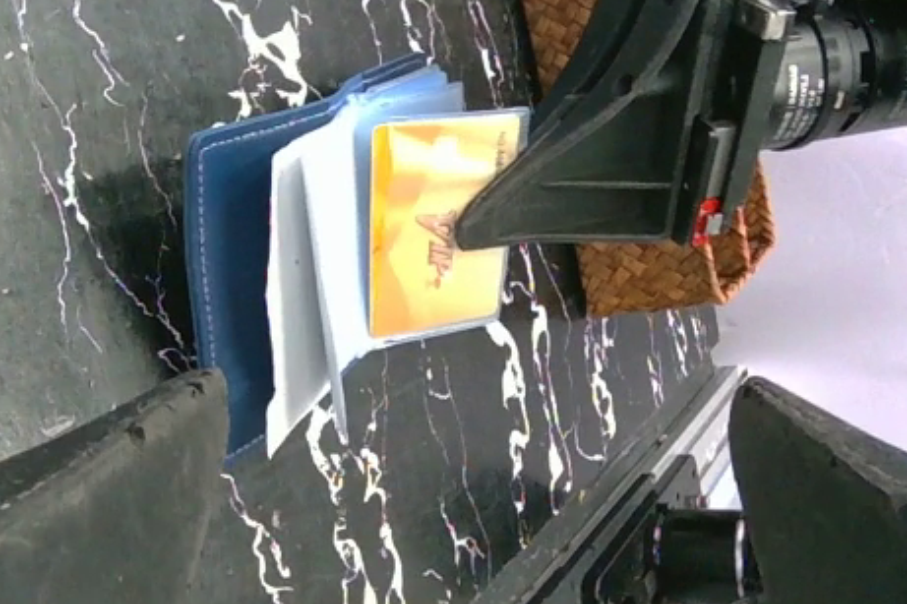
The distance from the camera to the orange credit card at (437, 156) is 0.290 m.
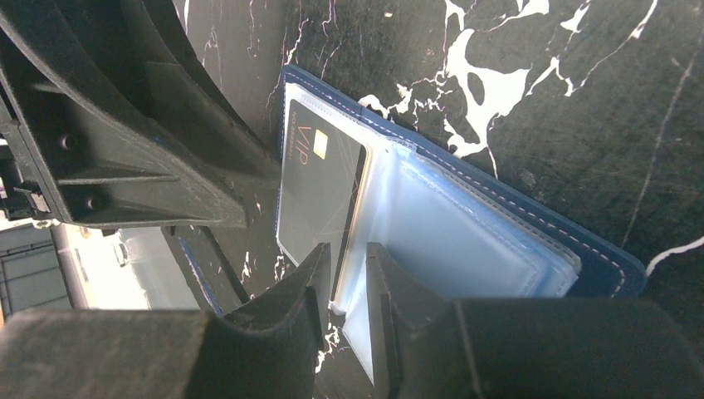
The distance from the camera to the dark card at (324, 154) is 0.154 m.
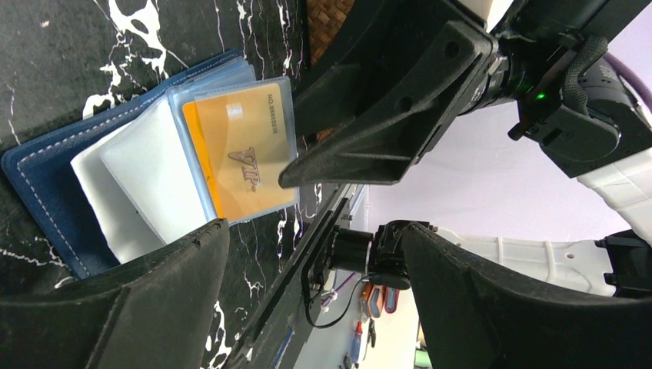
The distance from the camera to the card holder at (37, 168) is 0.116 m.
